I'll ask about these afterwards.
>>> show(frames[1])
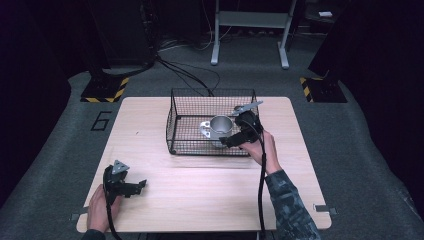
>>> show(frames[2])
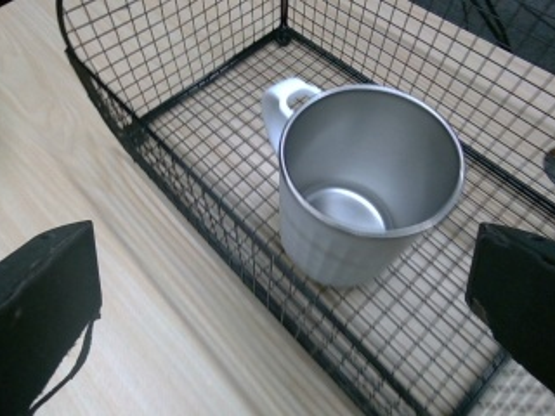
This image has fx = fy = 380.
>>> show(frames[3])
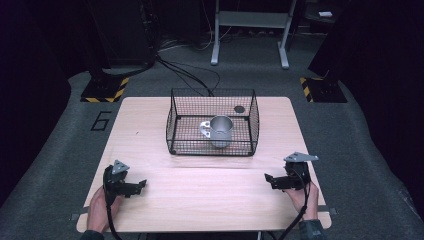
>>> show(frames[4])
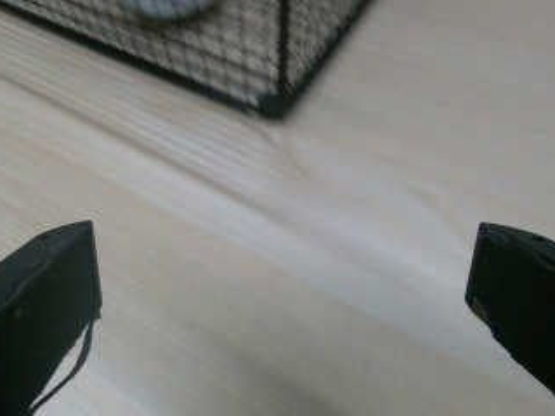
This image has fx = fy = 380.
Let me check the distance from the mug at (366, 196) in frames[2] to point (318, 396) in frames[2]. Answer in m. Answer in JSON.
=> {"value_m": 0.134}
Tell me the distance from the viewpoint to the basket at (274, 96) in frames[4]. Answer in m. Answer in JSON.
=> {"value_m": 0.217}
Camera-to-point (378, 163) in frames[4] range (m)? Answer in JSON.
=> {"value_m": 0.202}
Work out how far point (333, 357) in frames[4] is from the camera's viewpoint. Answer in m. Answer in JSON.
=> {"value_m": 0.154}
